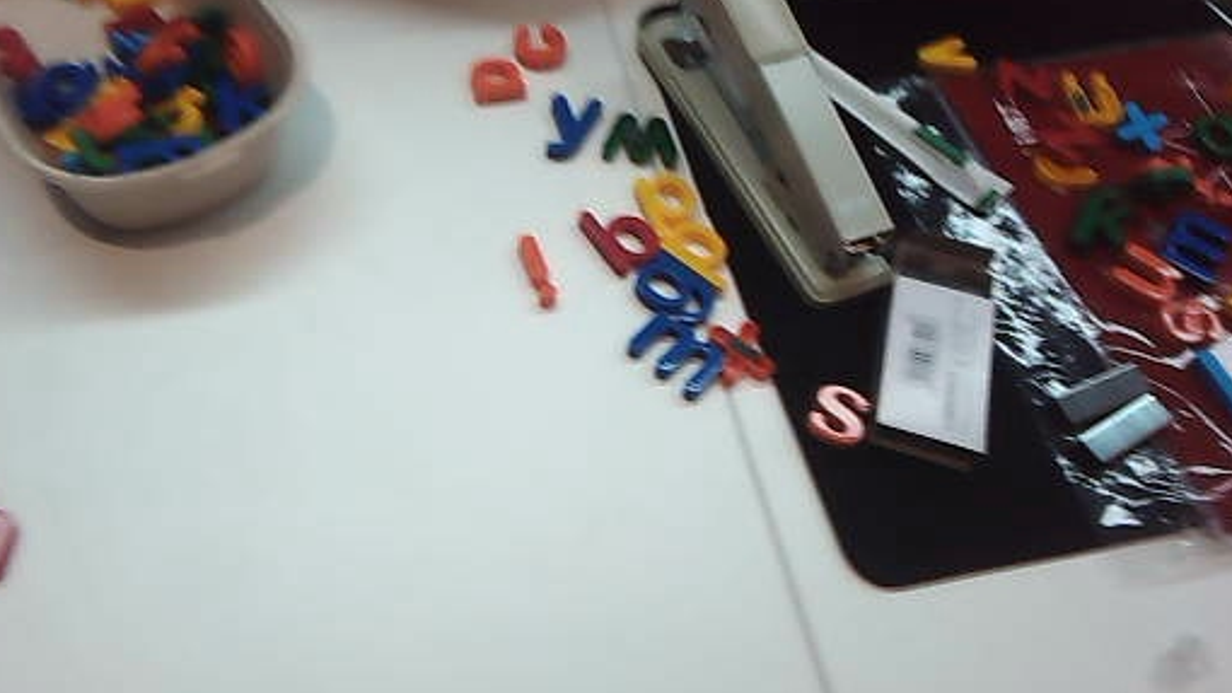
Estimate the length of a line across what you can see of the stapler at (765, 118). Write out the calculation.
Real size ≈ 5.6 cm
Opposite edges: (706, 147), (825, 90)
Size in pixels = √((825 - 706)² + (147 - 90)²) = 132 px
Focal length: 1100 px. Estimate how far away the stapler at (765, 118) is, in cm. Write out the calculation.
Distance from the camera = focal length · real size / size in pixels = 1100 · 5.6 / 132 = 46.7 cm
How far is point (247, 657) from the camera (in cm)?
34.5
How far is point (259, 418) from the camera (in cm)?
38.9
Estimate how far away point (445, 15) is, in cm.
50.1
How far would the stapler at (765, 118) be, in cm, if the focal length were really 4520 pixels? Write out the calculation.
Distance from the camera = focal length · real size / size in pixels = 4520 · 5.6 / 132 = 191.8 cm
